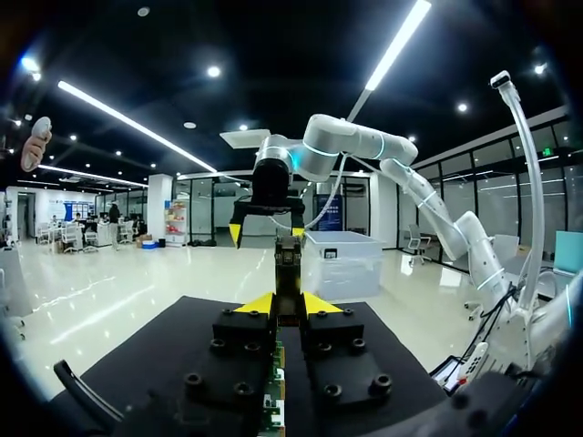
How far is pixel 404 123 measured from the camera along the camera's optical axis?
2.739 meters

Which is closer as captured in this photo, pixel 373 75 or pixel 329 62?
pixel 373 75

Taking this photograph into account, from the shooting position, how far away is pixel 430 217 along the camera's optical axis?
0.558 meters

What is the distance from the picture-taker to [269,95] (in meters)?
2.297

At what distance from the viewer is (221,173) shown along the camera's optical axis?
5.611 metres

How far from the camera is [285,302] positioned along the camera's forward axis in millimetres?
111

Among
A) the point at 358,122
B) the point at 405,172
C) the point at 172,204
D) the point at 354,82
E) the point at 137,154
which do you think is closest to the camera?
the point at 405,172

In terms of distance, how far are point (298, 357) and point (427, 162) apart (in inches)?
205.90

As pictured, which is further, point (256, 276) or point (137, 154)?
point (137, 154)

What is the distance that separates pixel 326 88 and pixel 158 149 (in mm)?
4053

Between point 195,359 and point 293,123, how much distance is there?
11.592 feet

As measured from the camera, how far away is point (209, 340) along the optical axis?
0.385 m

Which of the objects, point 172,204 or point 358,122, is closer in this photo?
point 358,122

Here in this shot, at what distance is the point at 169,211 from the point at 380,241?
5868 mm

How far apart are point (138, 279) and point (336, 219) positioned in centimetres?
483.3

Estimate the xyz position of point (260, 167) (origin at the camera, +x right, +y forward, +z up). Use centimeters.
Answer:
(-5.8, 33.1, 9.6)

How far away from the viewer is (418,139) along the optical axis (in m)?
3.206

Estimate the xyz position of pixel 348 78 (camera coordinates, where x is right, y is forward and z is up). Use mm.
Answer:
(700, 1873, 1825)

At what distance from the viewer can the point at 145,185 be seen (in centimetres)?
513.6

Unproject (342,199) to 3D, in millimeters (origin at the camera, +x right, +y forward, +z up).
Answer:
(1341, 5176, 607)

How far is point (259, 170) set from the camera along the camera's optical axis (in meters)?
0.334

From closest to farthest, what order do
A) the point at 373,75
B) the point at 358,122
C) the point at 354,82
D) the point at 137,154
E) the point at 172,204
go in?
the point at 373,75 → the point at 354,82 → the point at 358,122 → the point at 137,154 → the point at 172,204

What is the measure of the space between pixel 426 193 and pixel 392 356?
538mm
